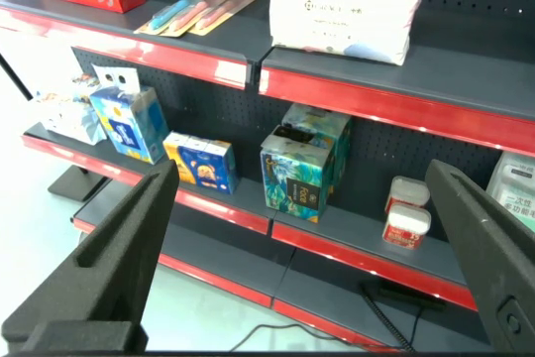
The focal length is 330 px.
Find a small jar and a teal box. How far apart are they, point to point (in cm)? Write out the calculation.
Small jar: pixel (406, 228), depth ≈ 65.9 cm
Teal box: pixel (296, 163), depth ≈ 61.8 cm
Difference across the image ≈ 25.8 cm
Depth difference = 65.9 - 61.8 = 4.1 cm
Distance = √(difference across the image² + depth difference²) = √(25.8² + 4.1²) = 26.1 cm
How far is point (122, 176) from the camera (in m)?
0.841
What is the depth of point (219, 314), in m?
1.066
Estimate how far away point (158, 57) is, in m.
0.516
